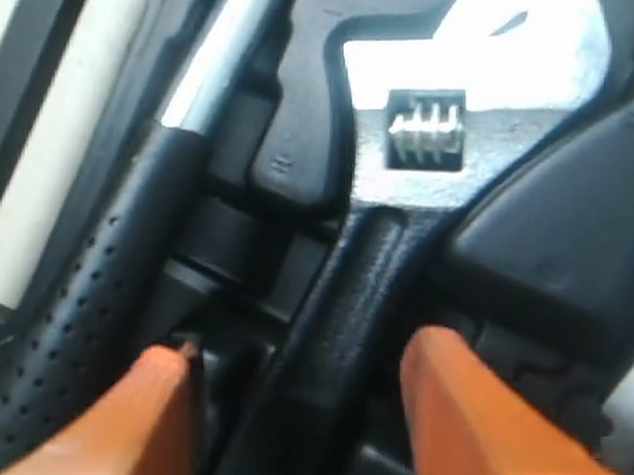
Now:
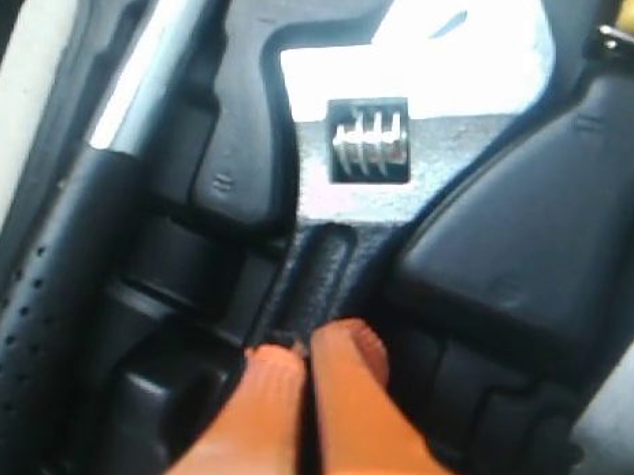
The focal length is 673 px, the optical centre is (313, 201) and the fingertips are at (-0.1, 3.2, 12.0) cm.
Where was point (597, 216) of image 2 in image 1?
out of view
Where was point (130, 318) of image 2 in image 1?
[178, 291]
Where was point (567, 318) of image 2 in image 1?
[608, 301]
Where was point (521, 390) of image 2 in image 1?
[553, 370]
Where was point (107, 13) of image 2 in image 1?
out of view
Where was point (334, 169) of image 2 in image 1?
[390, 155]
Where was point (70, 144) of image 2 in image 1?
[138, 122]
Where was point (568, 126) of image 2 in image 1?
[620, 123]
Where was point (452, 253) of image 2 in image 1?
[501, 238]
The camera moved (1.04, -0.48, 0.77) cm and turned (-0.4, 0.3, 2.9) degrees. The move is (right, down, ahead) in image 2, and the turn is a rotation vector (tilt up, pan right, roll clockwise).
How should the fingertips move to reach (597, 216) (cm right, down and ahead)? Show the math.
Match in image 1: out of view, so can't triangulate
Estimated depth: about 11.3 cm
Right of the camera = (x - centre x) * depth / focal length = (597 - 313) * 11.3 / 673 = 4.8 cm
Down from the camera = (y - centre y) * depth / focal length = (216 - 201) * 11.3 / 673 = 0.3 cm
Offset = (right, down, depth) - fingertips = (4.8, 0.3, 11.3) - (-0.1, 3.2, 12.0) = (4.9, -2.9, -0.7) cm
Between the fingers? no
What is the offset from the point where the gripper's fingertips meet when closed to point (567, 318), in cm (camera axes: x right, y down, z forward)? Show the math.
Match in image 1: (608, 301)
Lens distortion: small
With the camera's turn undone = (608, 301) rotated by (0.4, -0.3, -2.9) degrees = (608, 281)
Parallax in x = 608 - 567 = 41 px
Pixels from centre = 608 - 313 = 295 px
Depth = (focal length * move right - pixels from centre * move ahead) / parallax = (673 * 1.04 - 295 * 0.77) / 41 = (699.92 - 227.15) / 41 = 472.77 / 41 = 11.5 cm
Right of the camera = (x - centre x) * depth / focal length = (567 - 313) * 11.5 / 673 = 4.3 cm
Down from the camera = (y - centre y) * depth / focal length = (318 - 201) * 11.5 / 673 = 2.0 cm
Offset = (right, down, depth) - fingertips = (4.3, 2.0, 11.5) - (-0.1, 3.2, 12.0) = (4.4, -1.2, -0.5) cm
Between the fingers? maybe
